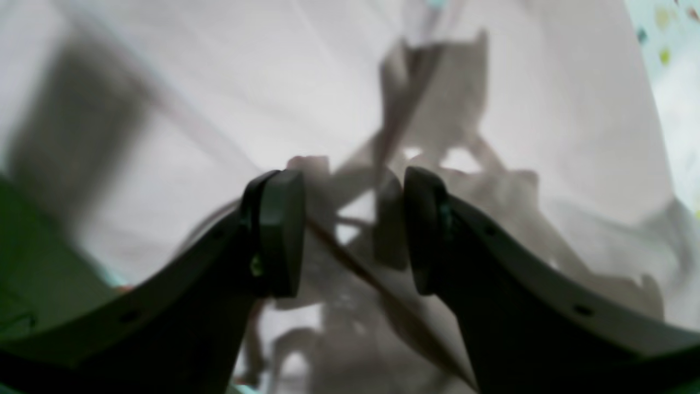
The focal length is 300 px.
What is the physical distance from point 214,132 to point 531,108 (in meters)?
0.159

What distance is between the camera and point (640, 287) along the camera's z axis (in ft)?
0.493

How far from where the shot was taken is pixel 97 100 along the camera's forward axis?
15.2 cm

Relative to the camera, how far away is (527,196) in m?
0.149

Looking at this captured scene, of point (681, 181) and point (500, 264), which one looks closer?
point (500, 264)

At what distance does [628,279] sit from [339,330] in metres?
0.151

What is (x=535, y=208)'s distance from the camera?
150 millimetres

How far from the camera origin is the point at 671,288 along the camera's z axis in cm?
14.9

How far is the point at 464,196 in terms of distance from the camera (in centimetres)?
15.1

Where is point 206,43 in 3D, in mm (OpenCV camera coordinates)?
(-71, -76, 148)

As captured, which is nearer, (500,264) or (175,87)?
(500,264)

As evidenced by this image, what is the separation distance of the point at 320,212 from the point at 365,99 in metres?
0.061

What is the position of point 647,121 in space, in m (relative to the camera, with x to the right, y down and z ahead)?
(0.143, -0.037, 0.142)

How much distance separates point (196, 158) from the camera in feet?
0.520

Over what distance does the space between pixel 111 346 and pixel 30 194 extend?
0.179m

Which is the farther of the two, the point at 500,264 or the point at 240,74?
the point at 240,74

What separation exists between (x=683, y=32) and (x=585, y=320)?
0.569 feet

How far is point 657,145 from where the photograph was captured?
5.61 inches

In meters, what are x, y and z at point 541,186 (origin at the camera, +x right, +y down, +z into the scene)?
(0.095, -0.006, 0.149)

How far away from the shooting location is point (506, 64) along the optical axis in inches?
5.60

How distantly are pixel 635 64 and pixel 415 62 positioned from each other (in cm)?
10.3
